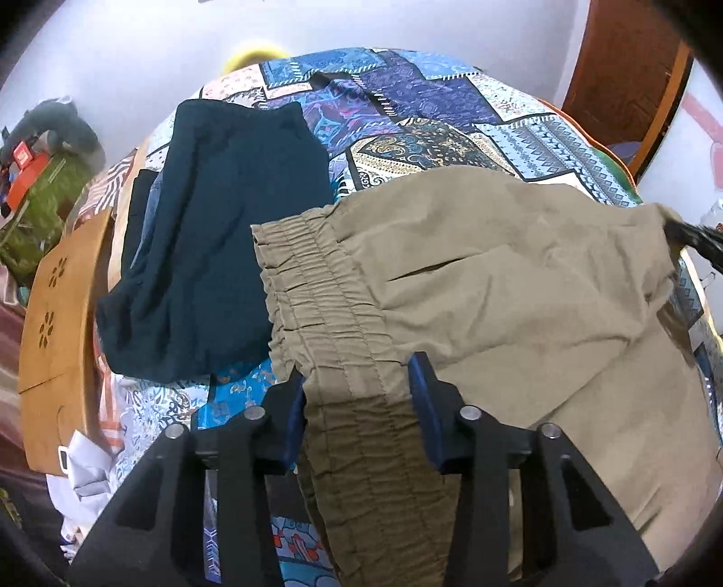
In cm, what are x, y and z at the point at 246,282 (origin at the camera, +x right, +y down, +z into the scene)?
(-9.6, -0.7, 21.7)

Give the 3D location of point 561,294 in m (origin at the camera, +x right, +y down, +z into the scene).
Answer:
(0.115, 0.002, 0.131)

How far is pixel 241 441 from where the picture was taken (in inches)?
2.46

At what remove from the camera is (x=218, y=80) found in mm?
398

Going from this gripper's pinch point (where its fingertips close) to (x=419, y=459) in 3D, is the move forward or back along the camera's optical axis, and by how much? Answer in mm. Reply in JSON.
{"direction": "back", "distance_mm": 37}

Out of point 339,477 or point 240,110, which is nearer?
point 339,477

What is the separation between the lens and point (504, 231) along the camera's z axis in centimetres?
16.6

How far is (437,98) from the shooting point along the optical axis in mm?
389

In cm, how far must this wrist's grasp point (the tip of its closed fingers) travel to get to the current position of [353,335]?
1.7

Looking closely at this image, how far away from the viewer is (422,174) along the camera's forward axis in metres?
0.194

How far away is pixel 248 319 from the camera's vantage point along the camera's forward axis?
0.669 ft

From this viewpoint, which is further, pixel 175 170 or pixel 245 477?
pixel 175 170

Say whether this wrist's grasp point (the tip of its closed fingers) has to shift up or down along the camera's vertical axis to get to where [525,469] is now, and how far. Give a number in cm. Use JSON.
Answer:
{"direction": "down", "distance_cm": 1.8}

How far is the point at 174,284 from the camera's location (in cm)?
20.3

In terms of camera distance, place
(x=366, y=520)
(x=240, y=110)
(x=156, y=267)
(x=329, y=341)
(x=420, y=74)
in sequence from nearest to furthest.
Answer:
(x=366, y=520)
(x=329, y=341)
(x=156, y=267)
(x=240, y=110)
(x=420, y=74)

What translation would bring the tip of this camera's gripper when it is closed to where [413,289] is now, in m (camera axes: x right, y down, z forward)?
(0.025, -0.036, 0.007)

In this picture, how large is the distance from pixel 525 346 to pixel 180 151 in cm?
34.4

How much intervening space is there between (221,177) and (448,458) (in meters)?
0.299

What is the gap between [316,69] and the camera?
40.4 centimetres

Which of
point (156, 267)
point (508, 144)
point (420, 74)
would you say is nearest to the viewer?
point (156, 267)

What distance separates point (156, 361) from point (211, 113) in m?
0.275

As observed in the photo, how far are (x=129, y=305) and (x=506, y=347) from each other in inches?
10.84

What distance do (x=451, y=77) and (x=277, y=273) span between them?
20.04 inches

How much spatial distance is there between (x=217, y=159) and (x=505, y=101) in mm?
466

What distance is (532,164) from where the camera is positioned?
0.310 m

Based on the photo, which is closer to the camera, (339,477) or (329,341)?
(339,477)

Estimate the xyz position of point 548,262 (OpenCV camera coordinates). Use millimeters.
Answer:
(118, -18, 148)
